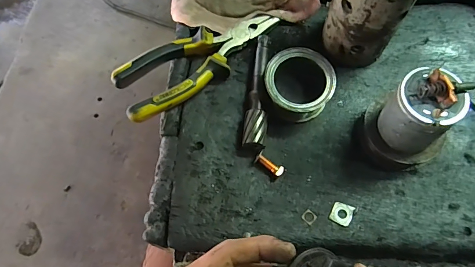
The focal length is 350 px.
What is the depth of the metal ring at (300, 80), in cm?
33.2
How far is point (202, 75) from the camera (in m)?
0.32
